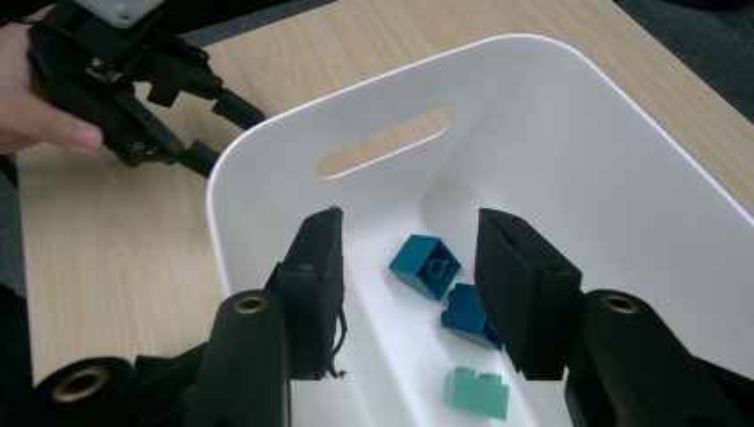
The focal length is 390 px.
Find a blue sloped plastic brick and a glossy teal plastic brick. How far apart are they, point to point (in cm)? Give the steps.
Blue sloped plastic brick: at (425, 265), depth ~ 25.8 cm
Glossy teal plastic brick: at (475, 394), depth ~ 21.9 cm
Offset in the image plane ~ 7.2 cm
Depth offset = 25.8 - 21.9 = 3.9 cm
Total distance = sqrt(offset in the image plane**2 + depth offset**2) = sqrt(7.2**2 + 3.9**2) = 8.2 cm
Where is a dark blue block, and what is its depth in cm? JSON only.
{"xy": [465, 321], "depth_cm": 24.4}
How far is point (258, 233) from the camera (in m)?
0.194
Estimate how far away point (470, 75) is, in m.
0.195
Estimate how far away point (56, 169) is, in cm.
33.7
